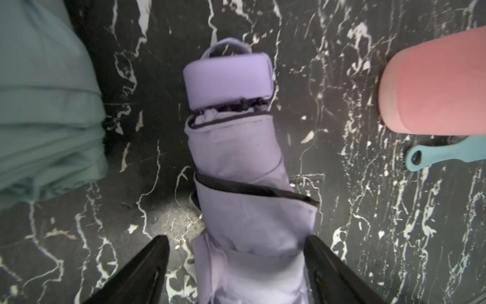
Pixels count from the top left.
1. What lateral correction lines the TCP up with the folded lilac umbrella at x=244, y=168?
0.003 m right
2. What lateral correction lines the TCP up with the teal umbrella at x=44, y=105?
0.062 m left
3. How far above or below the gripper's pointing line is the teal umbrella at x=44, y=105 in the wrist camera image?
0.075 m up
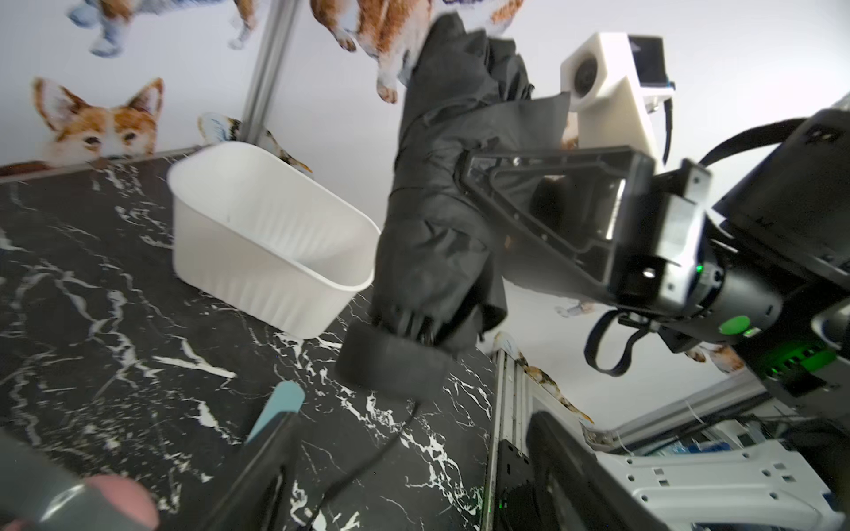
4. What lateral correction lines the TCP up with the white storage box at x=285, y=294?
0.154 m left
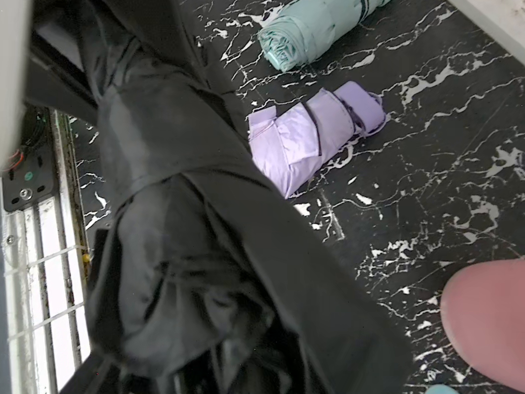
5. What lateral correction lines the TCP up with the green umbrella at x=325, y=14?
0.100 m right
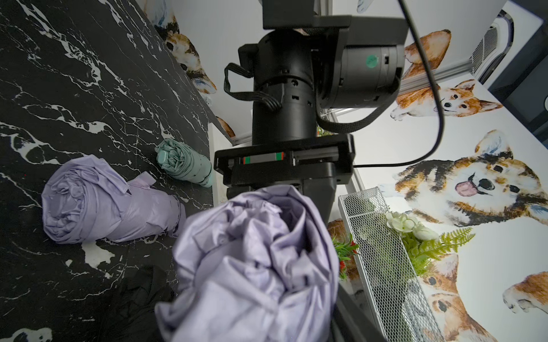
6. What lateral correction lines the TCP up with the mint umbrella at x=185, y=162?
0.142 m left
